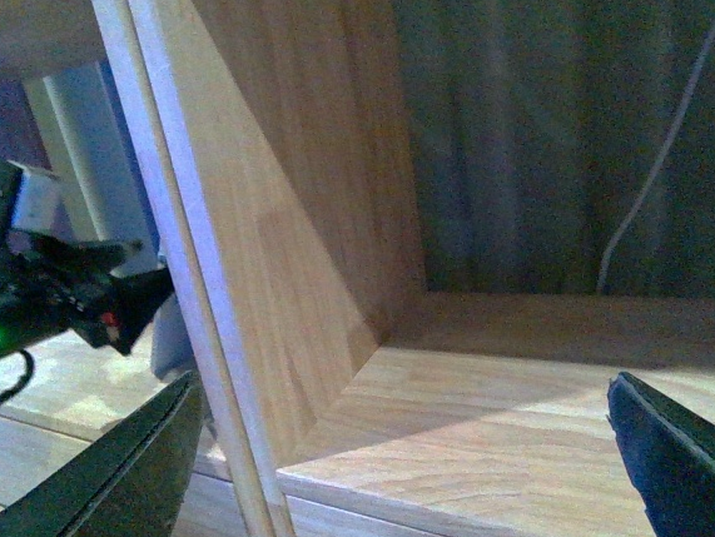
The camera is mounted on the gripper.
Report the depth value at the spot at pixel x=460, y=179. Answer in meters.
0.588 meters.
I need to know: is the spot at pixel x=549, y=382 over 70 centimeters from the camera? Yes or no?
No.
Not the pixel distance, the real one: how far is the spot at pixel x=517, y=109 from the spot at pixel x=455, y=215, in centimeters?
13.8 centimeters.
